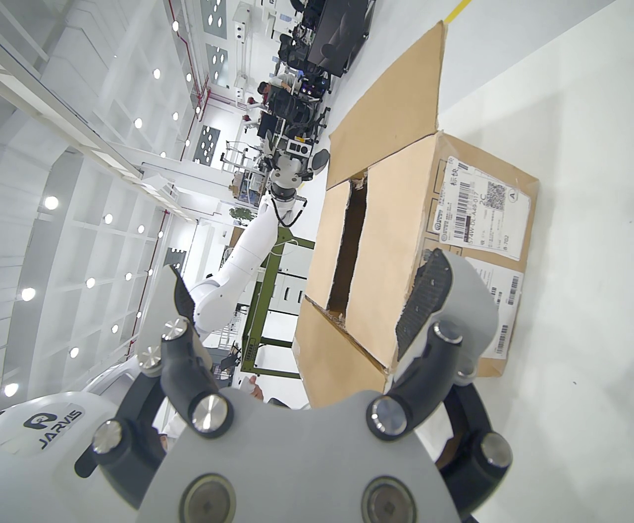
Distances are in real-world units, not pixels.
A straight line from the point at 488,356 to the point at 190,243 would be 7.6 meters long.
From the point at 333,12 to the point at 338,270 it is 3.7 meters.
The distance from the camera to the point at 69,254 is 4.4 meters.
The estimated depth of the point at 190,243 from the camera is 7.0 meters.
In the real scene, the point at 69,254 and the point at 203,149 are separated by 3.9 meters, point to point.
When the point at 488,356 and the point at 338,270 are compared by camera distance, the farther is the point at 338,270.
